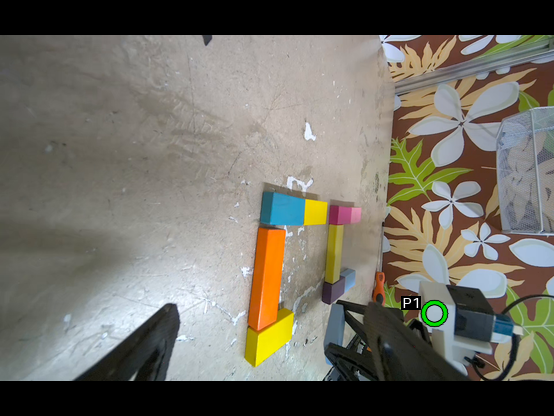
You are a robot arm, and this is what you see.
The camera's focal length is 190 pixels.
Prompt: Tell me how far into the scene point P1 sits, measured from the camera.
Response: About 168mm

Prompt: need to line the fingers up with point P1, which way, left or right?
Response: Right

